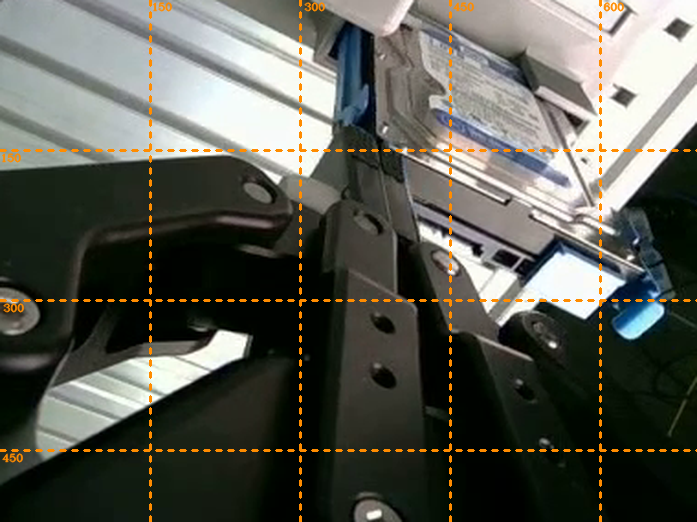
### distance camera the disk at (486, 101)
It's 28.4 cm away.

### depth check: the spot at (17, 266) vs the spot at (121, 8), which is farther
Looks like the spot at (121, 8).

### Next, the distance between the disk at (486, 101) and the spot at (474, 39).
Roughly 7.6 cm in a straight line.

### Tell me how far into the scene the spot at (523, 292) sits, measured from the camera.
Approximately 44.5 cm.

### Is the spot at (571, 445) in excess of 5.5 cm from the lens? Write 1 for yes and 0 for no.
1

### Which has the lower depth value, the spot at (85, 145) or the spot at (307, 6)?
That's the spot at (307, 6).

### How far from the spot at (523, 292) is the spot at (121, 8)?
My estimate is 27.8 cm.

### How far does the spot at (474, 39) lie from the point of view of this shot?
34.5 cm from the camera.

